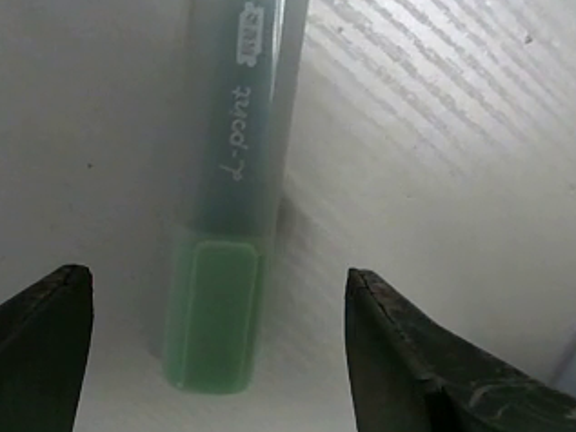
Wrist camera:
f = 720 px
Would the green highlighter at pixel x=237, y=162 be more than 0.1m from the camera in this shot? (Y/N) Y
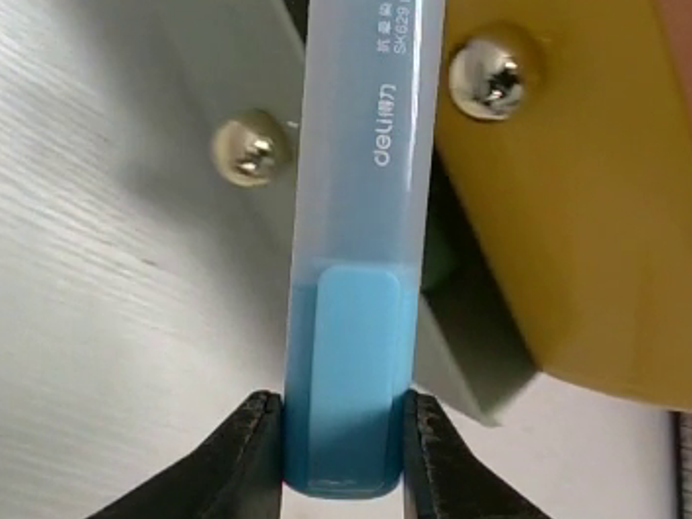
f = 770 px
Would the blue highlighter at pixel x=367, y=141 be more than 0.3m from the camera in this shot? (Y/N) N
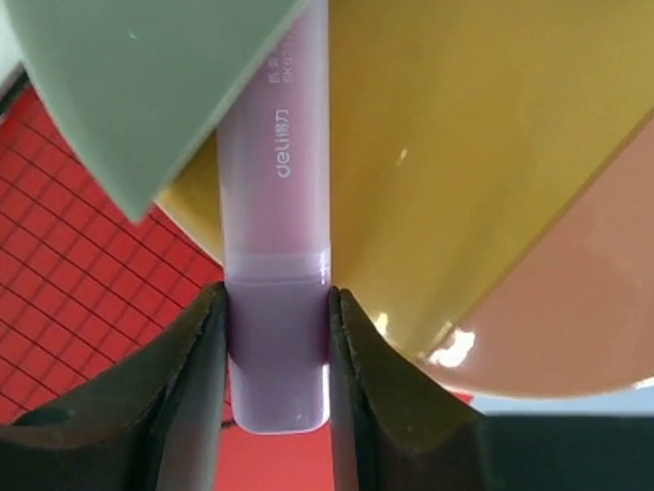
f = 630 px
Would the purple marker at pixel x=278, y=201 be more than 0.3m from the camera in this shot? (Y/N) N
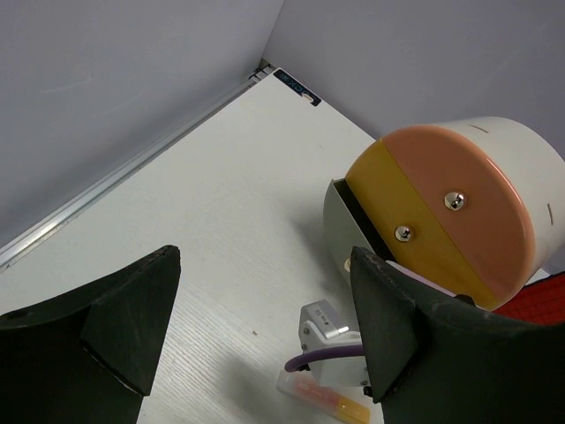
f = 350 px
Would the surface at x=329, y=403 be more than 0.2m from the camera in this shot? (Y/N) Y
